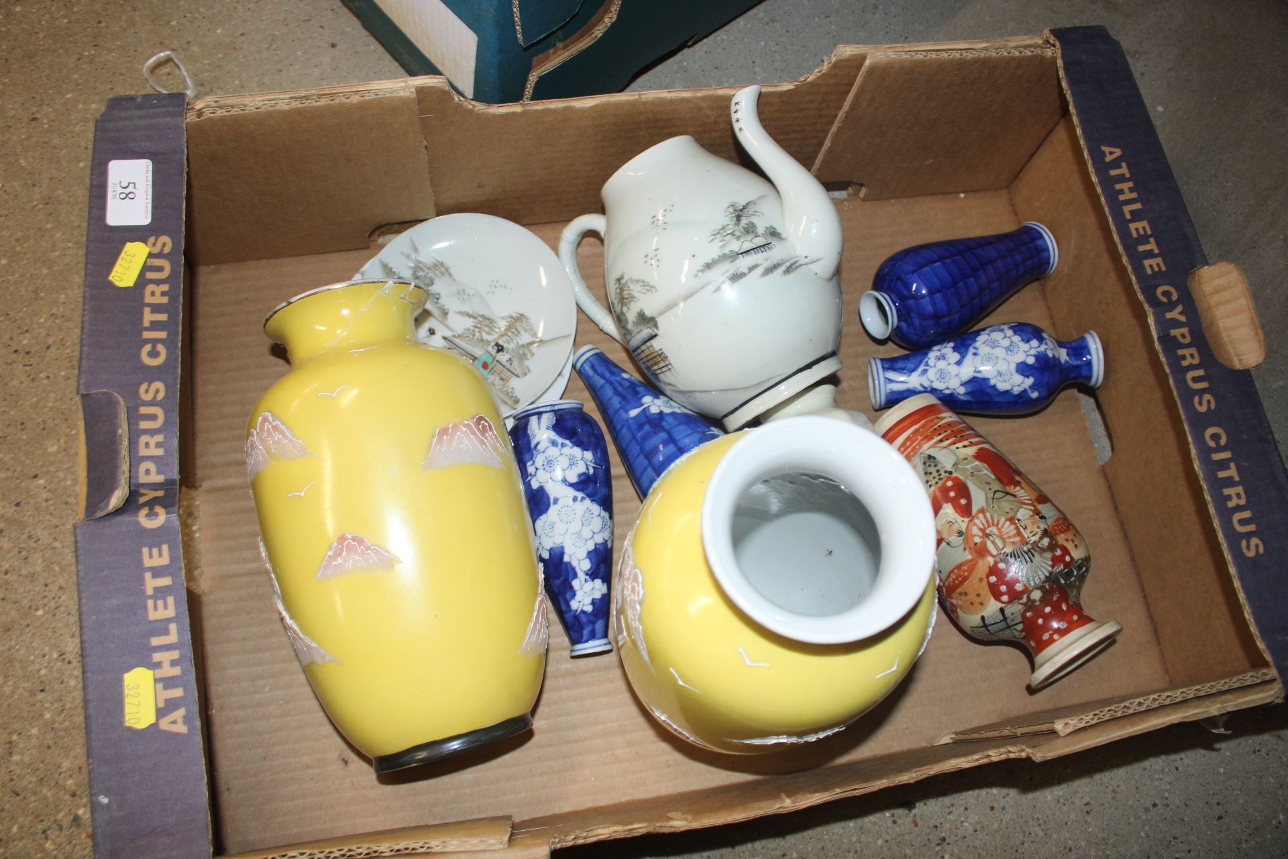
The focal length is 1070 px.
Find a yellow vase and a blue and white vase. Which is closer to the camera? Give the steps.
Yellow vase: at (397, 528), depth ≈ 45.6 cm
Blue and white vase: at (569, 515), depth ≈ 55.6 cm
Compare the depths: 45.6 < 55.6
Closer: yellow vase
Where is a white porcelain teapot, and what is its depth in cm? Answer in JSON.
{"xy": [719, 272], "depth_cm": 53.1}
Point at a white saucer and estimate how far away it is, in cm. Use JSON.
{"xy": [491, 302], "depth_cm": 62.8}
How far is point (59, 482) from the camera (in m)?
0.680
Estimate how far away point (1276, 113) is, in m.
0.746
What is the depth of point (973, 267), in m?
0.621
